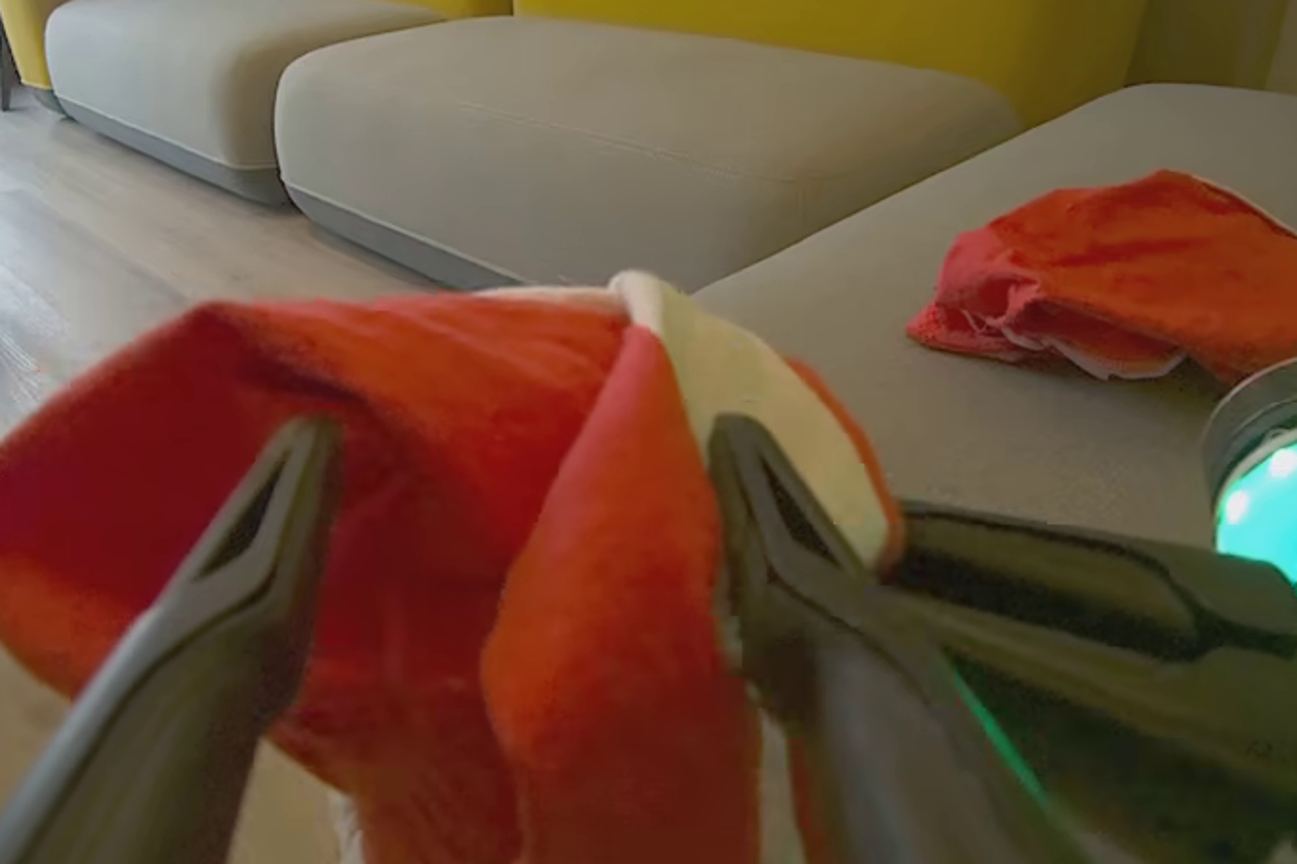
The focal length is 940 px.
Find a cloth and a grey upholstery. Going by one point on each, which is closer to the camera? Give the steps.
Cloth: pixel (1132, 277), depth ≈ 46.9 cm
Grey upholstery: pixel (536, 149), depth ≈ 120.5 cm
Compare the depths: 46.9 < 120.5
Answer: cloth
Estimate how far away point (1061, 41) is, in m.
1.22
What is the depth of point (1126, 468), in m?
0.46
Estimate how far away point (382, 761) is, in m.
0.12
